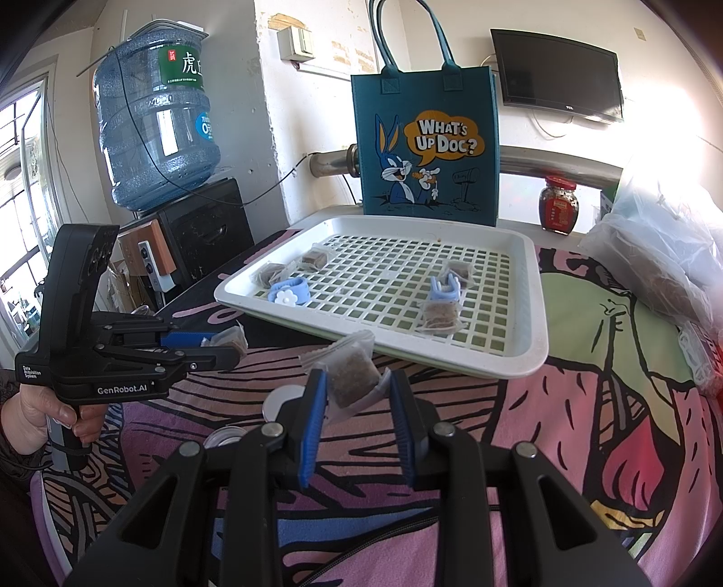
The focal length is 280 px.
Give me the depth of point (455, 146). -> 394 mm
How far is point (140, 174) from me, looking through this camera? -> 339 mm
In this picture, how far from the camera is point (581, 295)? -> 242 mm
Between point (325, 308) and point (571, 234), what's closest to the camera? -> Point (325, 308)
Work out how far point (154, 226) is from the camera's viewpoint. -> 371 mm
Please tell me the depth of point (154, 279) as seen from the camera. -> 426 mm
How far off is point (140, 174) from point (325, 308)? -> 432 mm
